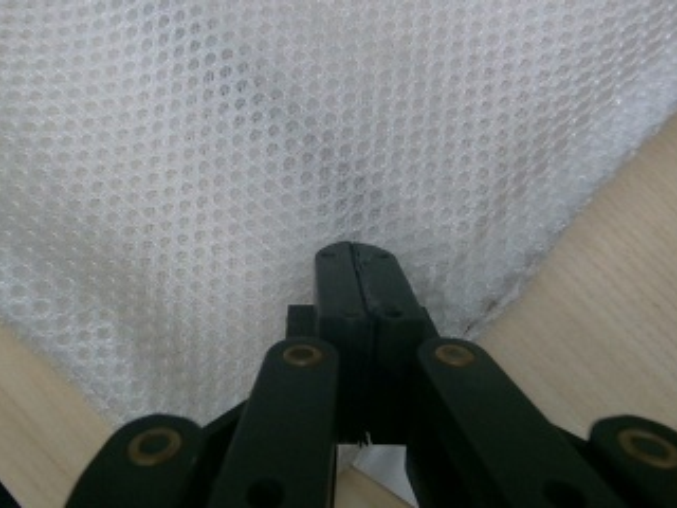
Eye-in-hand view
How much distance separates the camera from the counter @ column 646, row 318 in inches? A rough figure will do.
Answer: Close to 4 inches.
Say the depth of the surface at column 267, row 301. Measure in inches. A rough figure will do.
Answer: About 4 inches from the camera.
How far is the counter @ column 646, row 318 from the surface at column 267, row 301 in inches? A rough figure will do.
Answer: They're about 4 inches apart.
What's the distance to the surface at column 233, row 390 from the camera position in inches? A rough figure will do.
Answer: Maybe 4 inches.
